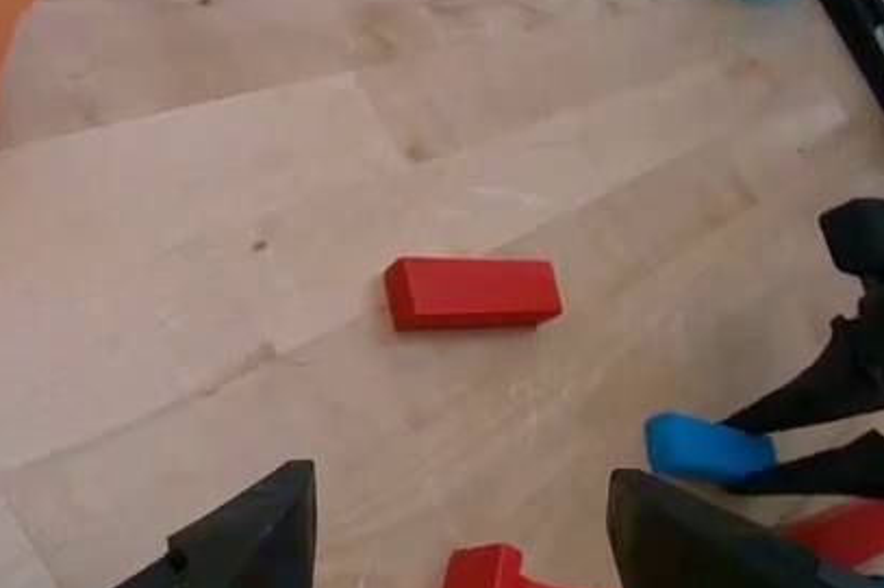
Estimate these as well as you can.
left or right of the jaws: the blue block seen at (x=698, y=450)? right
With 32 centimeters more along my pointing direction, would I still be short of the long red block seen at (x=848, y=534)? no
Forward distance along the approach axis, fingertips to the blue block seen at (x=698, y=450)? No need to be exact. 19 centimeters
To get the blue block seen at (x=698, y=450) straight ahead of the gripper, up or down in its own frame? down
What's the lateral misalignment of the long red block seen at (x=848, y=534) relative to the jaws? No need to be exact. right 22 centimeters
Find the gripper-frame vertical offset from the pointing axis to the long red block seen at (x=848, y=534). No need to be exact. down 14 centimeters
